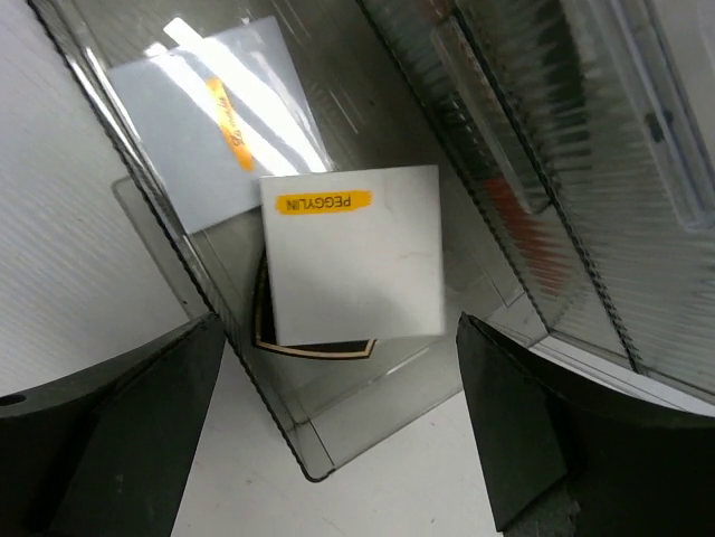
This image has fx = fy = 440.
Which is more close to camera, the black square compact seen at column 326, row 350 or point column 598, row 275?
point column 598, row 275
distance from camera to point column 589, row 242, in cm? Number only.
14.5
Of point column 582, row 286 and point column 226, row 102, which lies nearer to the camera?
point column 582, row 286
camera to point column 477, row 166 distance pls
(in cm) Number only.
17.4
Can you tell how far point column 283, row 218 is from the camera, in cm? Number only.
19.2
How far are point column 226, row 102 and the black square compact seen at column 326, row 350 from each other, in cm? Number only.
12.6
